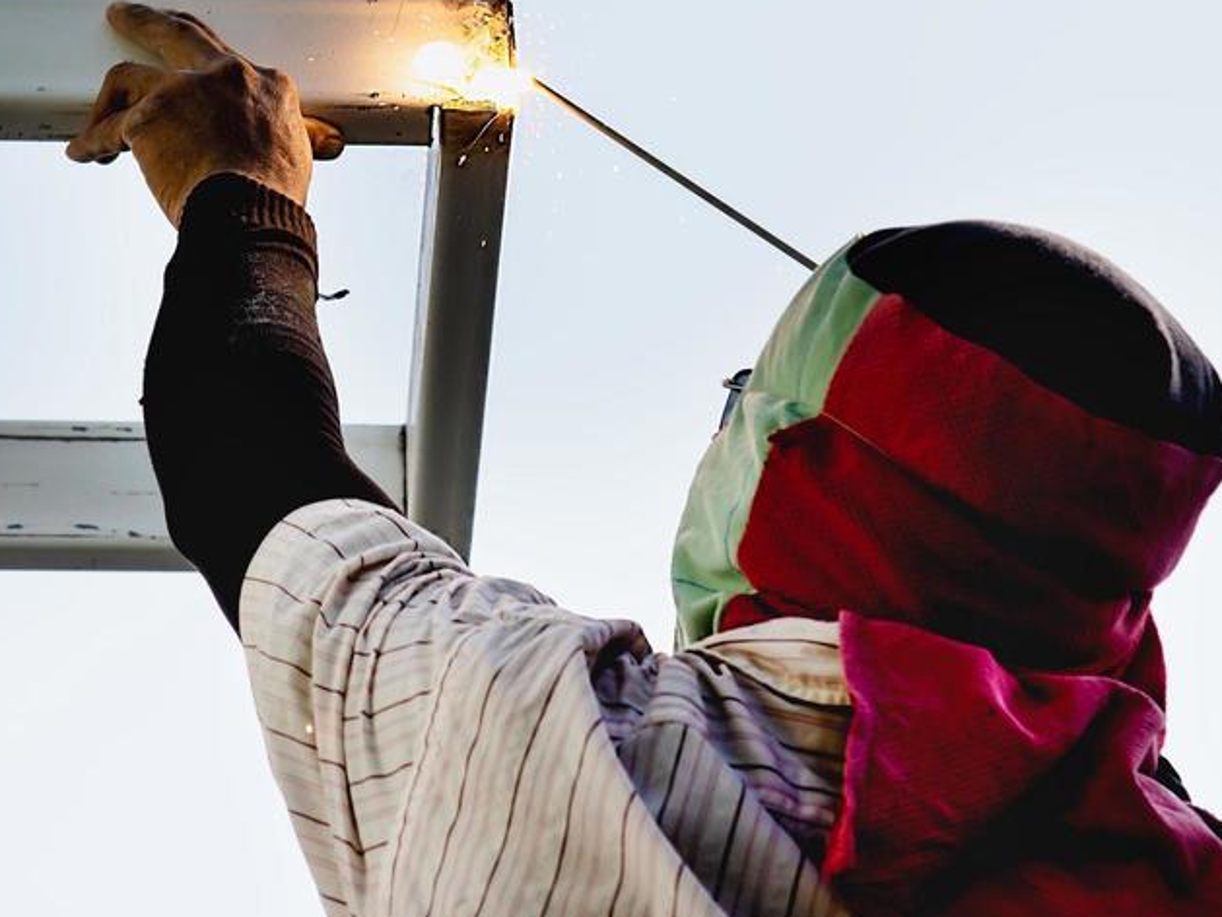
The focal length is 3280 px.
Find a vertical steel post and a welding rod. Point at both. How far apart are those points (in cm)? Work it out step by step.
Vertical steel post: at (455, 315), depth: about 195.6 cm
Welding rod: at (675, 175), depth: about 203.6 cm
Difference in the image plane: about 15.0 cm
Depth difference = 203.6 - 195.6 = 8.0 cm
Straight-line distance = sqrt(difference in the image plane^2 + depth difference^2) = sqrt(15.0^2 + 8.0^2) = 17.0 cm
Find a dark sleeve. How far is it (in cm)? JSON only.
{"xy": [241, 381], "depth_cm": 169.6}
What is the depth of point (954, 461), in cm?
158.7
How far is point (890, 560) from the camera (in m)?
1.591
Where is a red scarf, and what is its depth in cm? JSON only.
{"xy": [1026, 690], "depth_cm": 155.3}
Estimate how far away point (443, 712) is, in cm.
148.3
